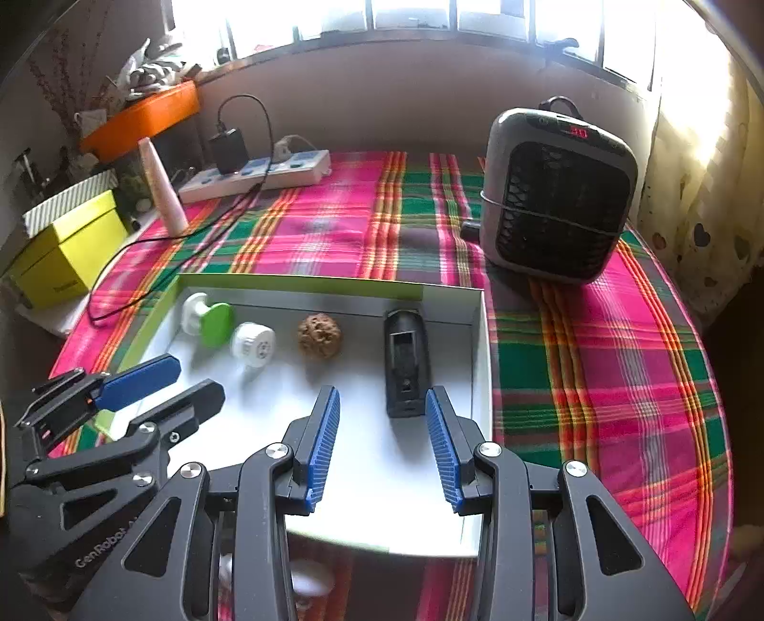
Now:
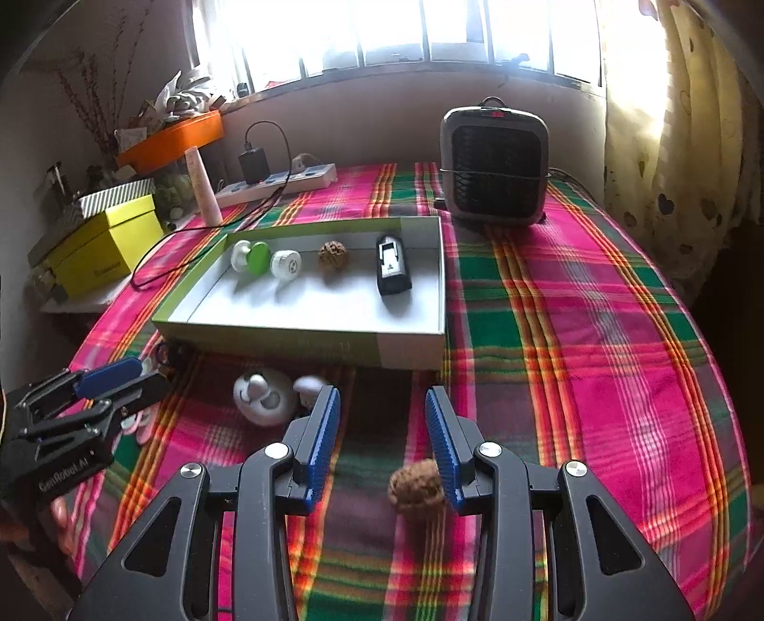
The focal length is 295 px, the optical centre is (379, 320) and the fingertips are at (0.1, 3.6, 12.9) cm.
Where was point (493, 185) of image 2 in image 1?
[552, 230]
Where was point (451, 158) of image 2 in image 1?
[503, 186]
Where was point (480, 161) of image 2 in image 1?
[542, 196]
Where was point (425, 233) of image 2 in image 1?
[457, 307]
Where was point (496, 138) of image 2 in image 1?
[571, 166]
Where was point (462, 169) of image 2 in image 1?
[517, 205]
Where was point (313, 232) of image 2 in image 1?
[294, 288]
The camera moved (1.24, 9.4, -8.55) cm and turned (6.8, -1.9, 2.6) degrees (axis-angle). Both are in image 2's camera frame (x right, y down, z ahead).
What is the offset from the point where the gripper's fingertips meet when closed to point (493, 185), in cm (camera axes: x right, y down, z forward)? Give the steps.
Match in image 1: (552, 230)
Lens distortion: too large to triangulate
Depth ≈ 26.8 cm
Right of the camera ≈ 11.9 cm
Down from the camera ≈ -14.1 cm
Offset = (right, down, depth) − fingertips = (11.9, -14.1, 26.8) − (0.1, 3.6, 12.9) = (11.8, -17.7, 13.9) cm
Between the fingers? no
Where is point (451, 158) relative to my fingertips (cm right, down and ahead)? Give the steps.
Match in image 1: (503, 186)
Lens distortion: too large to triangulate
Depth ≈ 26.8 cm
Right of the camera ≈ 7.5 cm
Down from the camera ≈ -16.9 cm
Offset = (right, down, depth) − fingertips = (7.5, -16.9, 26.8) − (0.1, 3.6, 12.9) = (7.4, -20.5, 13.9) cm
Between the fingers? no
